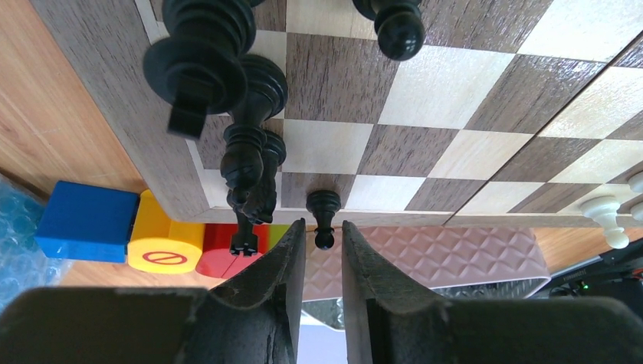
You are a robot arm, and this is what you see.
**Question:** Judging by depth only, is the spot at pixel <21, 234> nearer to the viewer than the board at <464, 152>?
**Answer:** no

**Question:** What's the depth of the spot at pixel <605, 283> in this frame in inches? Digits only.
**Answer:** 14.0

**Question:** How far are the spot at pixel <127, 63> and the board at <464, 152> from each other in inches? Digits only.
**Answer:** 4.4

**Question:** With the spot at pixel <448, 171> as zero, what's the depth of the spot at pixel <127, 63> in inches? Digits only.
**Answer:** -1.9

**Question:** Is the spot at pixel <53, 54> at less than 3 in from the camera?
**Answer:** no

